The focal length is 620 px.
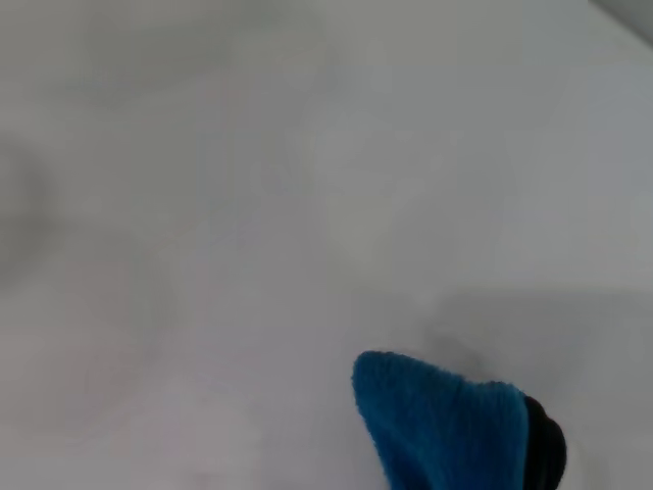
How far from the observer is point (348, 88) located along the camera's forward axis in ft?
0.834

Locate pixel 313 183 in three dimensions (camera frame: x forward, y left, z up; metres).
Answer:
(0.239, 0.008, 0.025)

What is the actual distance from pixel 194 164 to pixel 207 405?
92 millimetres

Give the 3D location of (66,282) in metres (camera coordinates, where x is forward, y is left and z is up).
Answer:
(0.223, 0.095, -0.013)

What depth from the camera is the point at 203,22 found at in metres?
0.260

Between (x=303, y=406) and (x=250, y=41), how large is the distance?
15.0cm

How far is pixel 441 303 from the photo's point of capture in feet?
0.732

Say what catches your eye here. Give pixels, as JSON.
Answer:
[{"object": "rag", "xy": [439, 423]}]

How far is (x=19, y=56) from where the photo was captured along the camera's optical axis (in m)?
0.251

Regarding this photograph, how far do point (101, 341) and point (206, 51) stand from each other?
0.404 ft

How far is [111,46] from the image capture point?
254 millimetres

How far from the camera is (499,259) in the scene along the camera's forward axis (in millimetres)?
232

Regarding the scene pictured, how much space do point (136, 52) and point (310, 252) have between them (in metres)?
0.112

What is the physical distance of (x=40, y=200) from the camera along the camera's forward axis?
23.2 centimetres

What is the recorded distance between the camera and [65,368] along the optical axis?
0.213 m
